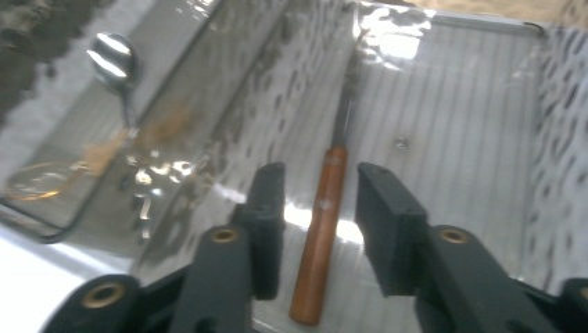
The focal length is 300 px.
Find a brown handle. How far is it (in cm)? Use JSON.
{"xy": [305, 305], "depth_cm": 15.4}
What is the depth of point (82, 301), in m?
0.05
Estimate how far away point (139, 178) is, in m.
0.14
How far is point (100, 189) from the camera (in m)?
0.12
